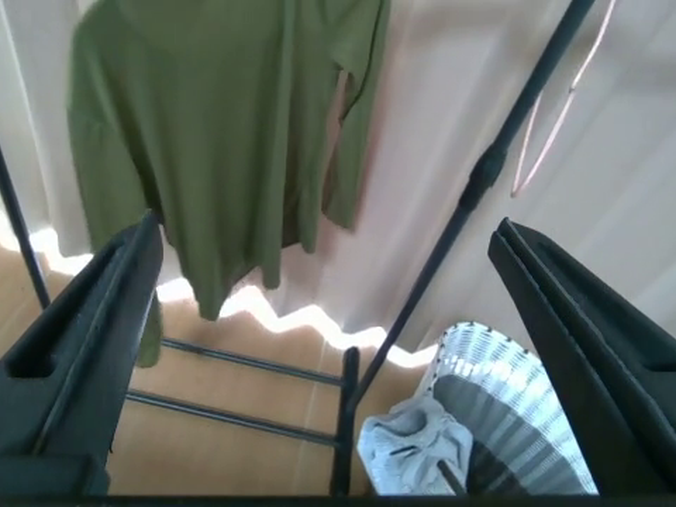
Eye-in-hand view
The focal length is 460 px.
So how far away from us is point column 247, row 321 in this picture? Use a full sentence. Answer: Seen from the camera, point column 247, row 321 lies at a depth of 1.113 meters.
More than 0.8 meters between the camera and point column 95, row 58? Answer: no
the depth at point column 41, row 161? Use a full sentence. Answer: Point column 41, row 161 sits 0.879 meters from the camera.
please estimate depth for point column 233, row 482
Use a full sentence. Answer: The distance from the camera to point column 233, row 482 is 0.918 meters.
If you measured straight from point column 233, row 482 to point column 41, row 161 with a ruler, what would you get? Use a full sentence. Answer: From point column 233, row 482 to point column 41, row 161 it is 0.769 meters.
Along the viewing direction, how far away is point column 233, row 334? Use a full sentence. Answer: The camera sees point column 233, row 334 at a depth of 1.082 meters.
